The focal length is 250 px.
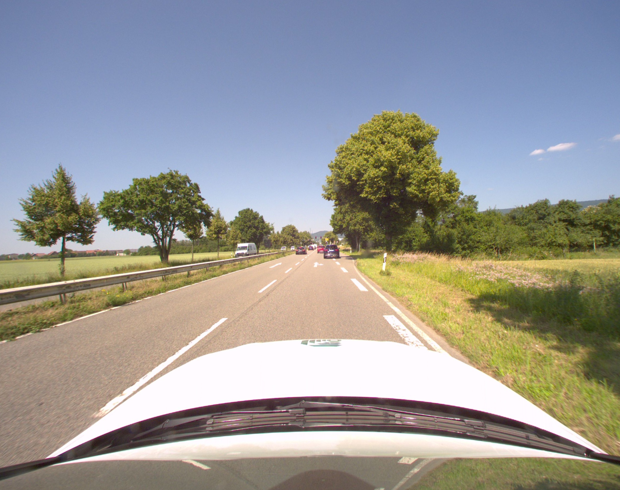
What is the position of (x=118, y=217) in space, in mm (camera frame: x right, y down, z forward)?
(-21454, -3068, 28678)

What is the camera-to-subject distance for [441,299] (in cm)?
626

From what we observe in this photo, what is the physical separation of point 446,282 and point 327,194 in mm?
20796

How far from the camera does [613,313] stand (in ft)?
11.5

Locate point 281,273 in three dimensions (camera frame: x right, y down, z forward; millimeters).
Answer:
(-1574, 1604, 14113)

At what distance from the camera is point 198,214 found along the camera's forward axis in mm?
32433

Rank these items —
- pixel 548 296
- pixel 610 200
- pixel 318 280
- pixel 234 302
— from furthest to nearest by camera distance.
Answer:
pixel 610 200, pixel 318 280, pixel 234 302, pixel 548 296

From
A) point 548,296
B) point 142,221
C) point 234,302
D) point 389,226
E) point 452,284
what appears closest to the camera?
point 548,296

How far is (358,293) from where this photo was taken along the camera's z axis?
785cm

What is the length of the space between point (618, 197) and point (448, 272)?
4896 centimetres

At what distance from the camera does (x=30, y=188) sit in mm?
20933

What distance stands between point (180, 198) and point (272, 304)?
3018 cm

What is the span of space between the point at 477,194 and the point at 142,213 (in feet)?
157

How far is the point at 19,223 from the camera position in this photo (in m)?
20.5

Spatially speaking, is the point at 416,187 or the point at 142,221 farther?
the point at 142,221

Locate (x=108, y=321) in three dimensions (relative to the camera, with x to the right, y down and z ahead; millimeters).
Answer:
(-4470, 1669, 5680)

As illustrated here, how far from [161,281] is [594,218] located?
5219 cm

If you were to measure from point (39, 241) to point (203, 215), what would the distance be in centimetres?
1690

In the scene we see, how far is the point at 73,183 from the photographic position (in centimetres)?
2240

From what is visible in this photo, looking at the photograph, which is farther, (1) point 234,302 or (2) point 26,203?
(2) point 26,203

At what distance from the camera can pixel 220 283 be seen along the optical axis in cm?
1084

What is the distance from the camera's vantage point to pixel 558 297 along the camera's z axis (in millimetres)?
4404

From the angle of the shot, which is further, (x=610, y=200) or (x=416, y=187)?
(x=610, y=200)
